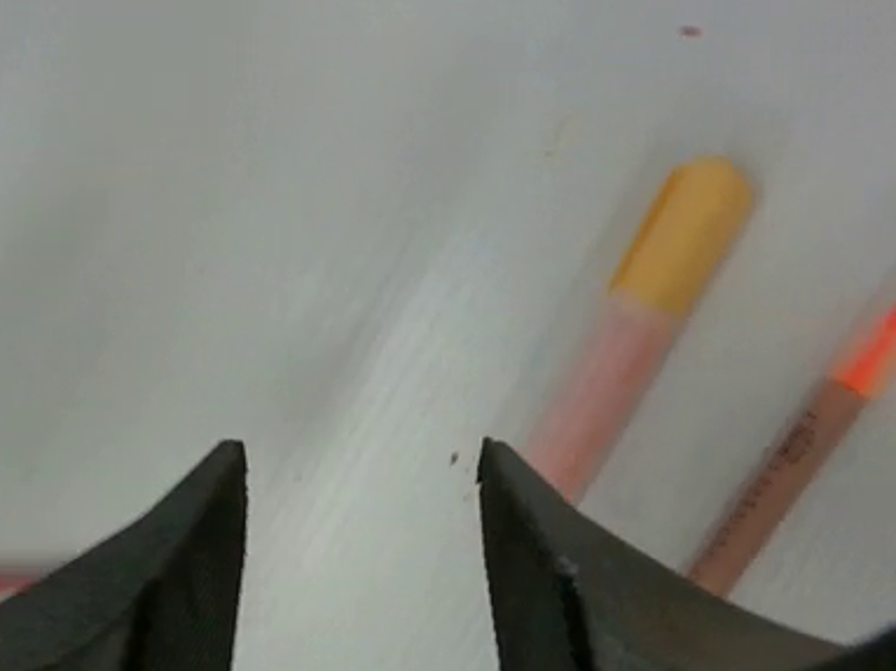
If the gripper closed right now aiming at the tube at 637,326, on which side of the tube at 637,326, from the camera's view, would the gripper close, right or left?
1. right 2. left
2
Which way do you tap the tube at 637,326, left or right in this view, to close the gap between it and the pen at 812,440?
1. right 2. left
1
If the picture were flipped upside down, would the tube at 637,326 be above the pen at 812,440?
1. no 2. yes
1
